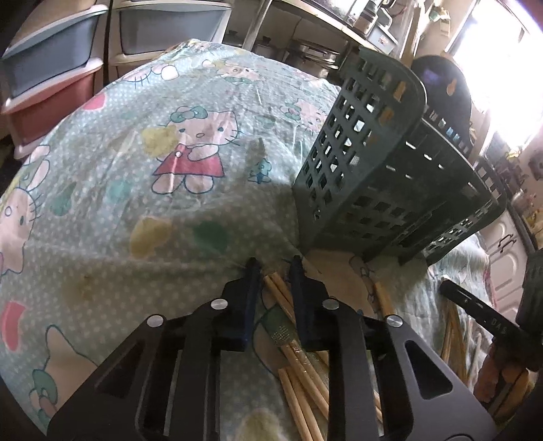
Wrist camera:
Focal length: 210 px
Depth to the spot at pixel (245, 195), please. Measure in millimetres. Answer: about 141 millimetres
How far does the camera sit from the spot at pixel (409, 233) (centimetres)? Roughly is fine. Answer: about 13 centimetres
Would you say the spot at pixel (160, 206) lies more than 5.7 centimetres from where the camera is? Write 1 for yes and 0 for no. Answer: 1
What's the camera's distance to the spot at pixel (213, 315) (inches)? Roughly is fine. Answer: about 3 inches
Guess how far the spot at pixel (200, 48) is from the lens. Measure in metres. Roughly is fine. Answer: about 0.31 metres
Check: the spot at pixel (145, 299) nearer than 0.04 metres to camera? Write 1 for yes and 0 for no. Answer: 0
